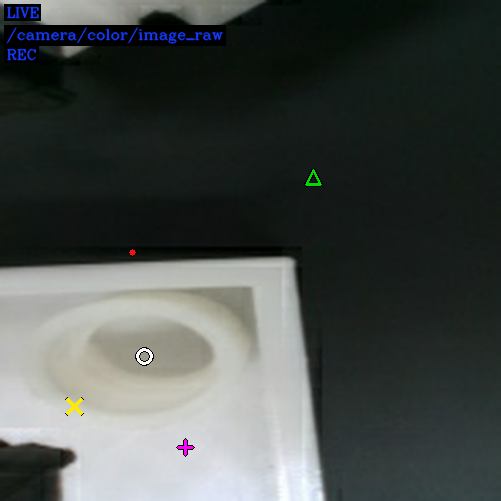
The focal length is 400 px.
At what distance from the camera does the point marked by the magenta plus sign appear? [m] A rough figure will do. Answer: 0.13 metres.
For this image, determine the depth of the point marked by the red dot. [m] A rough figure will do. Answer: 0.13 metres.
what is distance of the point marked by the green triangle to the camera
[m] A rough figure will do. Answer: 0.13 metres.
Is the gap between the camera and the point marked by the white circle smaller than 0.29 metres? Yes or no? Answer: Yes.
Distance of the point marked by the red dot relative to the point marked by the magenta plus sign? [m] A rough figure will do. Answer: 0.06 metres.
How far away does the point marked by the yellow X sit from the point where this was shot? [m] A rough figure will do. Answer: 0.11 metres.
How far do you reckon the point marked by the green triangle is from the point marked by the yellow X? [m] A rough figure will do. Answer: 0.08 metres.
